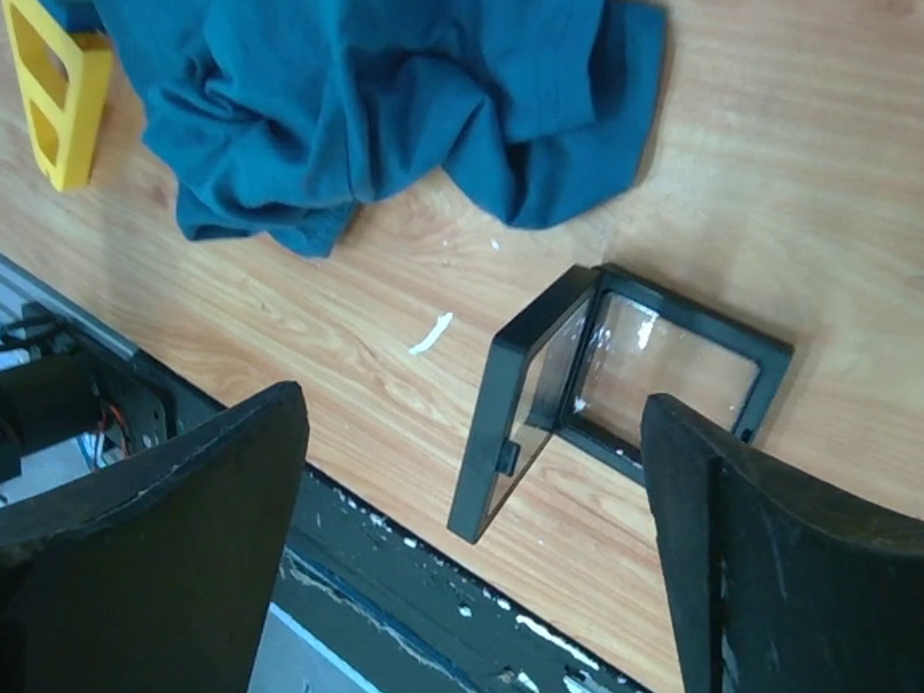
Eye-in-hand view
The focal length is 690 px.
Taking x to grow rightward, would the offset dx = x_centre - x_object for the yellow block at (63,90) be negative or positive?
positive
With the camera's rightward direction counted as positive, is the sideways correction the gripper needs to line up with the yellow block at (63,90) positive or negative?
negative
